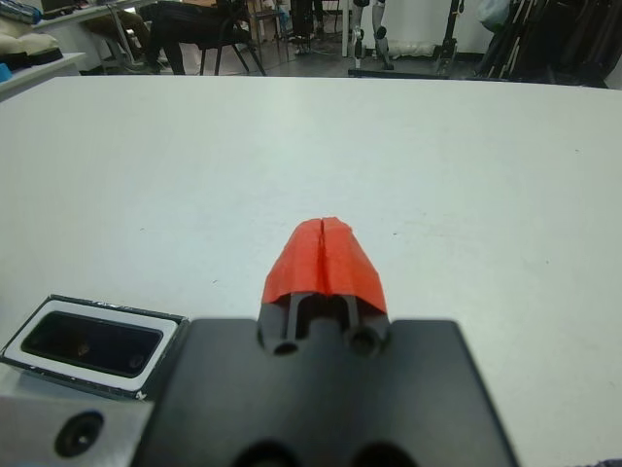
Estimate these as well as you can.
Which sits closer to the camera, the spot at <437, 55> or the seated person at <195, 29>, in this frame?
That's the seated person at <195, 29>.

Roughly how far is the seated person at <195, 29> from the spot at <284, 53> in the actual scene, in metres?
Somewhere around 1.358 metres.

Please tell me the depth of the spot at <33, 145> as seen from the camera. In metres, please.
0.417 metres or so.

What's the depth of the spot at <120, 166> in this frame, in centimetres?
35.1 centimetres, roughly.

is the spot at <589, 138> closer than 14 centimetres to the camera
nope

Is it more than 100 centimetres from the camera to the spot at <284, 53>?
yep

